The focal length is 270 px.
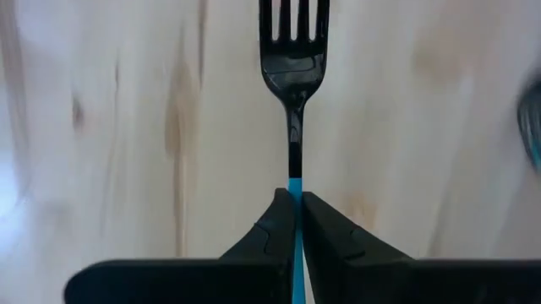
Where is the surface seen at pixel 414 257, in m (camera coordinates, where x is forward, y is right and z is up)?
(0.203, 0.106, -0.076)

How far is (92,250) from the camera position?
0.689 ft

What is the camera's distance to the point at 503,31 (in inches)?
6.53

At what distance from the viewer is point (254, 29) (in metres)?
0.170

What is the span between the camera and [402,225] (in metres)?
0.197

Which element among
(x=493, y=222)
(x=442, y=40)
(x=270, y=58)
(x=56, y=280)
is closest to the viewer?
(x=270, y=58)

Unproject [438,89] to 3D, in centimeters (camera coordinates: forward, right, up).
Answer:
(17.5, 10.7, 4.3)

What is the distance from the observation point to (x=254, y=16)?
0.168 meters

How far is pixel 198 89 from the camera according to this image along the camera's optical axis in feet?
0.589

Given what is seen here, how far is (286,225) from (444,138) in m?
0.158

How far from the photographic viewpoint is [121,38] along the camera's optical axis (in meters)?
0.174

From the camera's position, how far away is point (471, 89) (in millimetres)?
174

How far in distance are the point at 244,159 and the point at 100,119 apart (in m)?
0.103

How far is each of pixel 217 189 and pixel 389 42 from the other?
14.9 cm

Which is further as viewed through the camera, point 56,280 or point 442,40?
point 56,280

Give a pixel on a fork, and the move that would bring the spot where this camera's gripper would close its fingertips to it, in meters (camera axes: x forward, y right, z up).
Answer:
[294, 58], offset (-0.014, -0.003, 0.053)
